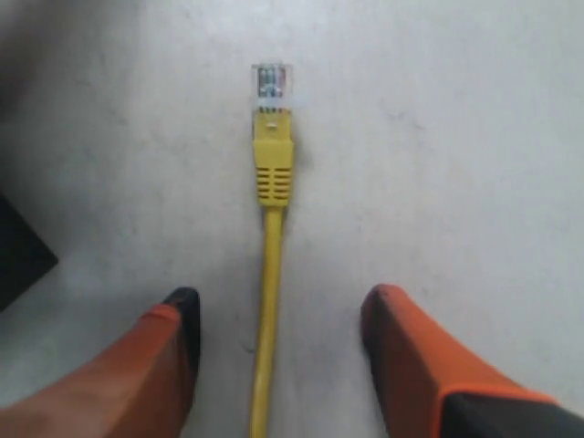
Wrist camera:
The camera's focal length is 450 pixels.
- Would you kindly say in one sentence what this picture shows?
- The picture shows a yellow ethernet cable on a pale grey surface, between two orange and black gripper fingers.
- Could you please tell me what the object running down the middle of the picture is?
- It is a yellow ethernet cable.
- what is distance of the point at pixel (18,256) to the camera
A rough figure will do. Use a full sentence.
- The camera is separated from the point at pixel (18,256) by 12 centimeters.
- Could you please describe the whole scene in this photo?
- A yellow ethernet cable with a clear plastic connector lies on a pale grey surface, running from the upper middle down to the bottom edge. Two orange and black gripper fingers reach in from the bottom, one on each side of the cable. Part of a dark object with a straight-edged corner is visible at the left edge.
